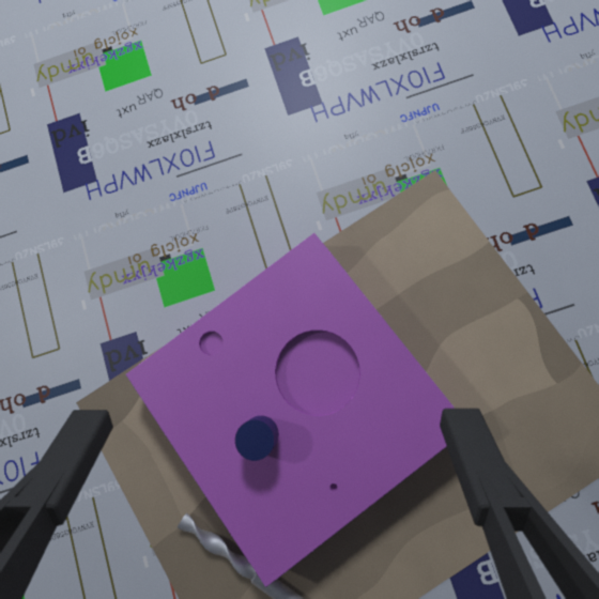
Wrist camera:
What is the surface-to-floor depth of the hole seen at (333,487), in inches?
0.2 in

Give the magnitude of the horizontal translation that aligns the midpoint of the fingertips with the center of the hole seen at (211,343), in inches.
2.8 in

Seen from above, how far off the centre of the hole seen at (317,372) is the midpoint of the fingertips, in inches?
0.5 in

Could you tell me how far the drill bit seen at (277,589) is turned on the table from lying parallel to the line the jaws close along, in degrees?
33 deg

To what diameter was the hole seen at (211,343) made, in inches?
0.6 in

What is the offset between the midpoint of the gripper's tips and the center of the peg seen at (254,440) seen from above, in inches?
1.6 in

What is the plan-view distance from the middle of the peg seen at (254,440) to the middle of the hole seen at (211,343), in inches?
2.6 in

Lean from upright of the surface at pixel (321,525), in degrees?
90 deg

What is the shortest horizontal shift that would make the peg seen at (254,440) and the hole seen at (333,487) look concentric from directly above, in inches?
2.2 in

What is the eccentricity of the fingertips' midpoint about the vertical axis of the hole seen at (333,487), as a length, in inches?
2.4 in

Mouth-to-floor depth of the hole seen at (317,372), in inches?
0.3 in

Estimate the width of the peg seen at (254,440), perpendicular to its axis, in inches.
0.9 in

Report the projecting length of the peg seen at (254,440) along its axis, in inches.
0.9 in

